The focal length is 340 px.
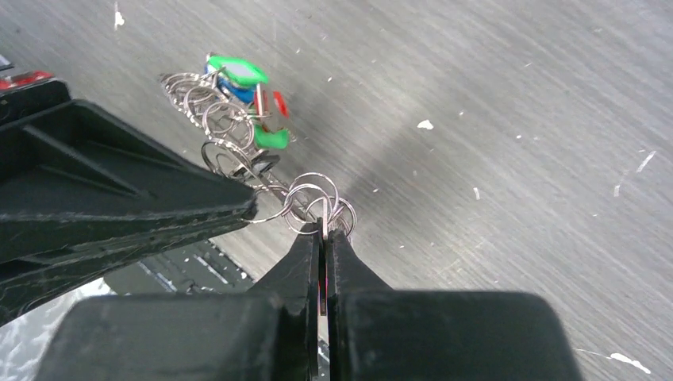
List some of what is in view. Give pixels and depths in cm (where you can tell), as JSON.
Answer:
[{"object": "keys", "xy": [248, 79]}, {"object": "desk", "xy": [516, 119], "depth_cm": 24.9}]

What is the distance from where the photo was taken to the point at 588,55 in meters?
0.237

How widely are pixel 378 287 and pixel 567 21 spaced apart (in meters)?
0.261

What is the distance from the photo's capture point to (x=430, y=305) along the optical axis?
34 millimetres

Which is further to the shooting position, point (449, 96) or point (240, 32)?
point (240, 32)

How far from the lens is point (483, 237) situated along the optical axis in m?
0.262

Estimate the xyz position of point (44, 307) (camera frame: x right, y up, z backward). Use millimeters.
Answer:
(-285, -112, -337)

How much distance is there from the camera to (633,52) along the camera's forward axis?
23.2cm

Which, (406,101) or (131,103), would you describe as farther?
(131,103)

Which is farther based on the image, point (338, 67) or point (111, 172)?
point (338, 67)

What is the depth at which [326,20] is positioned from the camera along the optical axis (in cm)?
26.6

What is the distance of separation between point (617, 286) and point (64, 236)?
12.93 inches

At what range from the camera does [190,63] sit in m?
0.289

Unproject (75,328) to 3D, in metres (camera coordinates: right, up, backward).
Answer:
(-0.024, -0.013, -0.032)

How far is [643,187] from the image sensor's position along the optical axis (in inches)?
9.41

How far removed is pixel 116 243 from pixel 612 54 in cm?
31.2

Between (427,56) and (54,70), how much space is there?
33.3 cm

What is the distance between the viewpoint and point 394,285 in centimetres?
27.8
